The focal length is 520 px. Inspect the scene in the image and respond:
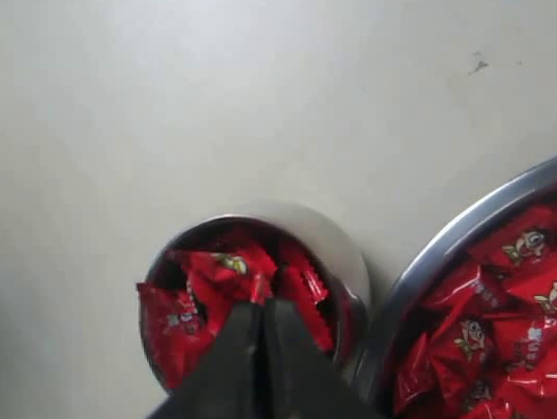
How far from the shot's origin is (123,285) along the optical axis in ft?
0.857

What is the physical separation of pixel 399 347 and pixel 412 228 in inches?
2.08

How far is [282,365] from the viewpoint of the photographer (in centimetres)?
8.7

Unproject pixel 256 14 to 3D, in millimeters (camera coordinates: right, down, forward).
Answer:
(-10, -92, 242)

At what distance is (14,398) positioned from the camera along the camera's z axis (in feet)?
0.912

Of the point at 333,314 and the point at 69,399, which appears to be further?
the point at 69,399

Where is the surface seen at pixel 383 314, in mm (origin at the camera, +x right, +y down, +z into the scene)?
(38, 38, 192)

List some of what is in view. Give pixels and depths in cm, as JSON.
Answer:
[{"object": "wrappers", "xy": [522, 248], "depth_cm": 19.2}, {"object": "bowl", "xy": [454, 244], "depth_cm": 18.5}]

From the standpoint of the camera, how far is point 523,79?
21.3 centimetres

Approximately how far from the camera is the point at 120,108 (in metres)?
0.262

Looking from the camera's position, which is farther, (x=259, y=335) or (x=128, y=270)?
(x=128, y=270)

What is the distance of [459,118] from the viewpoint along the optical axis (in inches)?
8.63

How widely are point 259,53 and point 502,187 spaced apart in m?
0.124

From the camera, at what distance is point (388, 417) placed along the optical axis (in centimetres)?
19.9

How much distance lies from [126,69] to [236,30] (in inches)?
2.40

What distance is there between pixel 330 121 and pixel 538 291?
10.7 centimetres

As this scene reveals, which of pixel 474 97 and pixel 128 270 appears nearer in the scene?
pixel 474 97

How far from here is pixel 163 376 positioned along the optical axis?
0.169m
